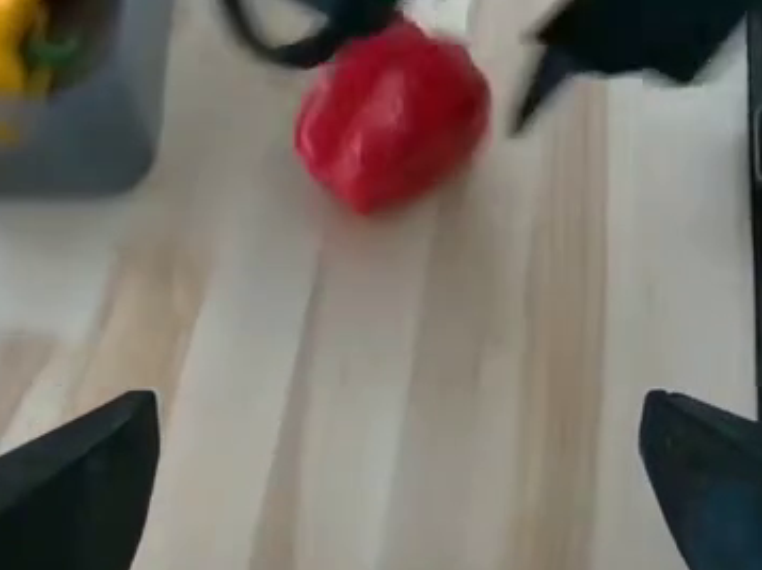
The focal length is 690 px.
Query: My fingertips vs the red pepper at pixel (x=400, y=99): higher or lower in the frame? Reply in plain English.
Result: In the frame, the fingertips appear lower than the red pepper at pixel (x=400, y=99).
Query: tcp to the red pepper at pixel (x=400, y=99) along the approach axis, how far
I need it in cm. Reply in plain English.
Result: The approach depth from the fingertips to the red pepper at pixel (x=400, y=99) is about 18.2 cm.
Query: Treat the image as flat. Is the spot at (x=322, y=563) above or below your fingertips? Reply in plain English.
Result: The spot at (x=322, y=563) appears below the fingertips in the image.
